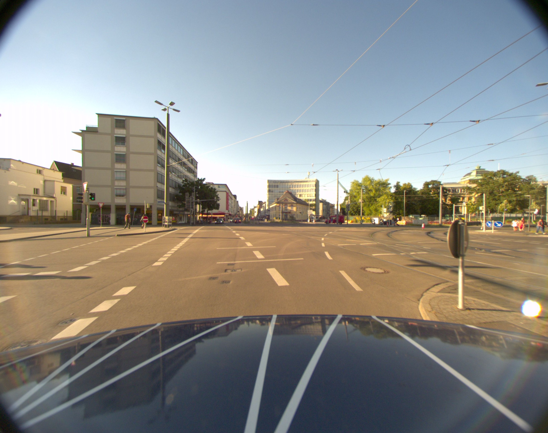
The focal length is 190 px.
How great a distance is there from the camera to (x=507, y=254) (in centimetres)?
881

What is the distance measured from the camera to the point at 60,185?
1630 inches

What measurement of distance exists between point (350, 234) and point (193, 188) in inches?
1476

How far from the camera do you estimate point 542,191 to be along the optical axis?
7925 centimetres

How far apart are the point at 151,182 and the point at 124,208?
806 centimetres

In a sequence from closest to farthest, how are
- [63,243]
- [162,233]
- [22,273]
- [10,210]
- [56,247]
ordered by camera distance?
1. [22,273]
2. [56,247]
3. [63,243]
4. [162,233]
5. [10,210]

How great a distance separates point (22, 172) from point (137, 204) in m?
22.4

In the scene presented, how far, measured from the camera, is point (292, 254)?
8621 millimetres

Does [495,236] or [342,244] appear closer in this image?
[342,244]

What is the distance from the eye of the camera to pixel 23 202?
35.5 m

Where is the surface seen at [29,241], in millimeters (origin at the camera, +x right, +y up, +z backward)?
(-15433, -1451, -12068)

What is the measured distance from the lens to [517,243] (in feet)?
43.1

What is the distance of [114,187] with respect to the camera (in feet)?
112

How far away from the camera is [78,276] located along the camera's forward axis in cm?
555

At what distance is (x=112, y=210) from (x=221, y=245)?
34877 millimetres

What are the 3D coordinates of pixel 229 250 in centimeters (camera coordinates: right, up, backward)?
(-225, -158, -953)

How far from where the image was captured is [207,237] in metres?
14.6

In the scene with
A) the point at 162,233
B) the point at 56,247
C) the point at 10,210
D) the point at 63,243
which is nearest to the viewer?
the point at 56,247

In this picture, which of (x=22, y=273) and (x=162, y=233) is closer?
(x=22, y=273)

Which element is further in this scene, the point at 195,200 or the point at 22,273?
the point at 195,200

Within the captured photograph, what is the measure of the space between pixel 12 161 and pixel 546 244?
6895cm

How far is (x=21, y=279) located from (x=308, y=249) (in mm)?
9838

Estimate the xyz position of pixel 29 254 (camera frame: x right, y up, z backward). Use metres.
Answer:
(-10.91, -1.59, -8.55)
